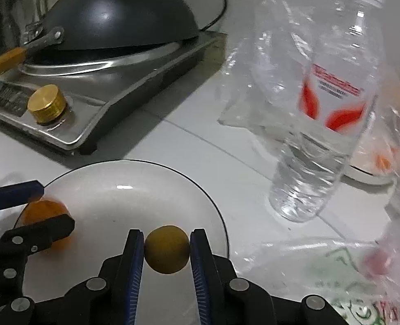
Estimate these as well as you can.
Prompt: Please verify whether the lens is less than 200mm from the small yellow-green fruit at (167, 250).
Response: yes

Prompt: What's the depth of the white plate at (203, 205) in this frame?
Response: 212mm

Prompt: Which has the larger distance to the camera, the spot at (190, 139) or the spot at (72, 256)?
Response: the spot at (190, 139)

